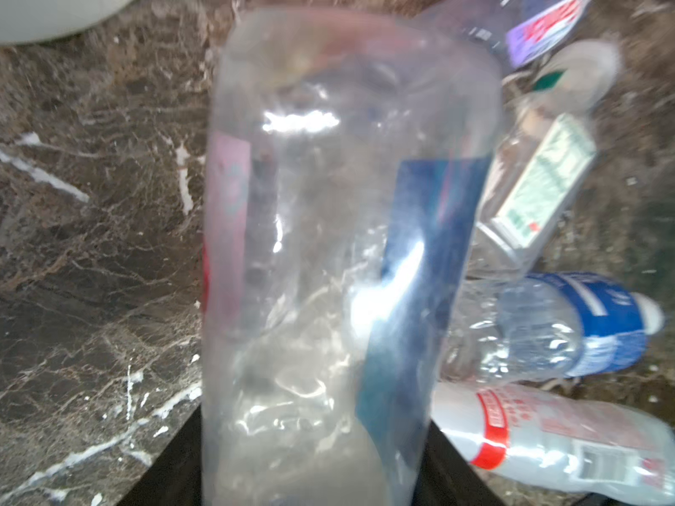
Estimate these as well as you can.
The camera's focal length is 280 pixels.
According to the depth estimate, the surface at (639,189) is twenty-nine centimetres from the camera.
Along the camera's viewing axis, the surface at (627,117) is twenty-eight centimetres out.
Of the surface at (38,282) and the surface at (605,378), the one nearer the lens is the surface at (38,282).
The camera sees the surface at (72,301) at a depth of fifteen centimetres.
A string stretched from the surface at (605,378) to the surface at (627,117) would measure twenty-two centimetres.
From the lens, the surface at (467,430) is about eighteen centimetres away.
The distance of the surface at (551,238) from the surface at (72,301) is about thirty-five centimetres.
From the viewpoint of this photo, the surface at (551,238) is twenty-six centimetres away.
